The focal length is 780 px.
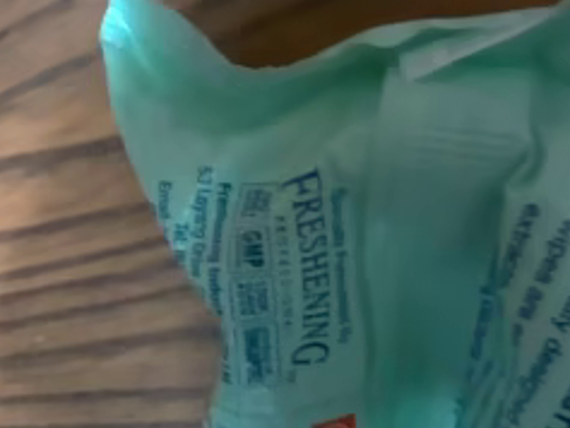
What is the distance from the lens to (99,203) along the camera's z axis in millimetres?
118

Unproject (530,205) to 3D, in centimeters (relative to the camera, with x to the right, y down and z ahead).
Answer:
(2.3, -0.1, 8.3)

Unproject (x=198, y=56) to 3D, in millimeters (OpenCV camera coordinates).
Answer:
(-10, -18, 90)

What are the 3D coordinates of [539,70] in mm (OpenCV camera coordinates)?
(24, -14, 85)

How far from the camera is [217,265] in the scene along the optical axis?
91mm

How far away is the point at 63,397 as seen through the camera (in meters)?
0.130

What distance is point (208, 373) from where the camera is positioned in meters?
0.124

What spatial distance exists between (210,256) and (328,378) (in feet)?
0.066

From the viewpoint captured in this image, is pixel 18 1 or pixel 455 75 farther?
pixel 18 1

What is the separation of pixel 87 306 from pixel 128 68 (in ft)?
0.163

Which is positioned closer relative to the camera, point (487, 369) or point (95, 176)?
point (487, 369)

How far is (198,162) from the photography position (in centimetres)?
8.9

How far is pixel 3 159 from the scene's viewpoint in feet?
0.387

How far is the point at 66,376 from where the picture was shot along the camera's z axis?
5.08 inches

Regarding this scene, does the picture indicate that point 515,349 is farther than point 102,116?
No

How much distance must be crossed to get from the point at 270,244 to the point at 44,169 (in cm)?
4.6

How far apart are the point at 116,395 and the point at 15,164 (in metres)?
0.042

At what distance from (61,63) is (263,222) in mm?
44

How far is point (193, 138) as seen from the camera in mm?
90

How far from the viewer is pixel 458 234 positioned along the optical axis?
0.088 m
